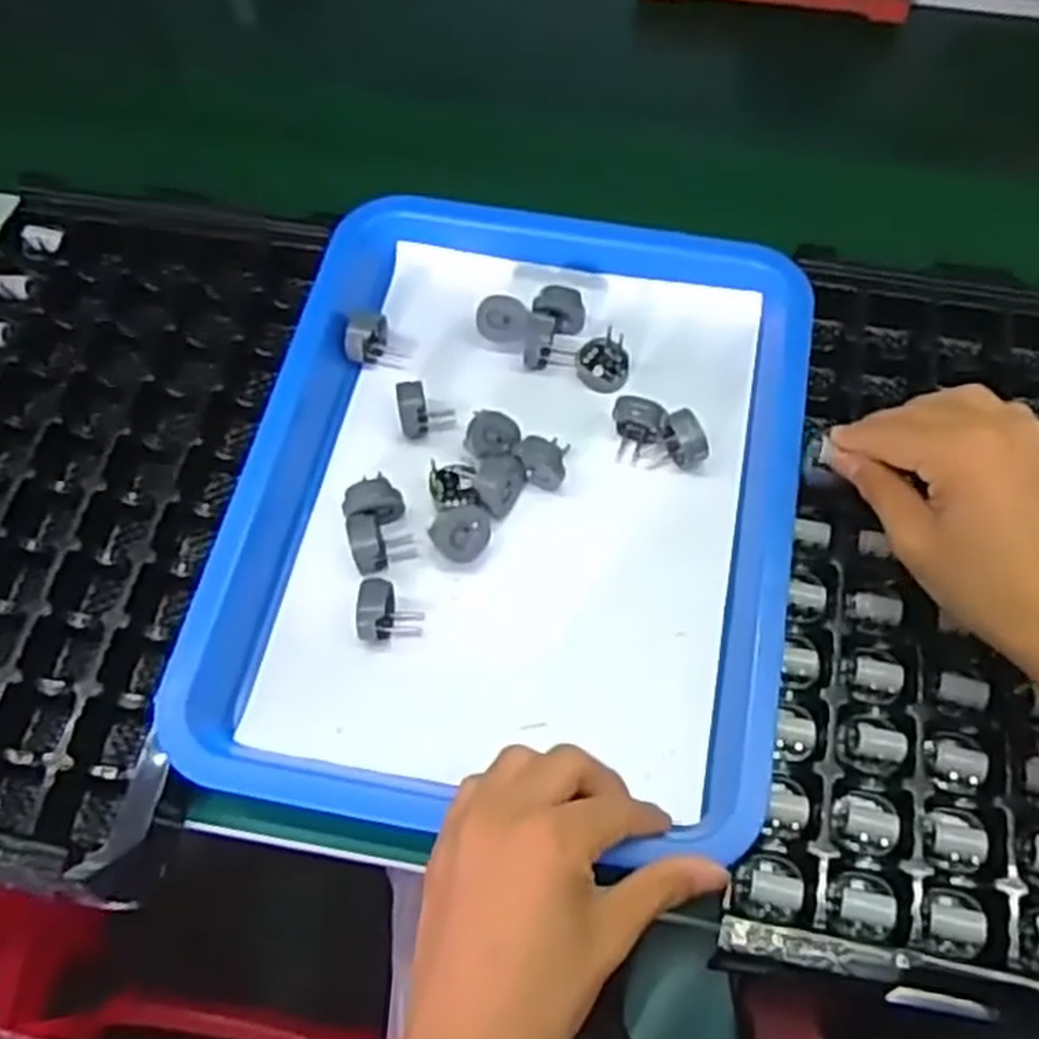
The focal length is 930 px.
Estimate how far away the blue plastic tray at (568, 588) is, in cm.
46.5
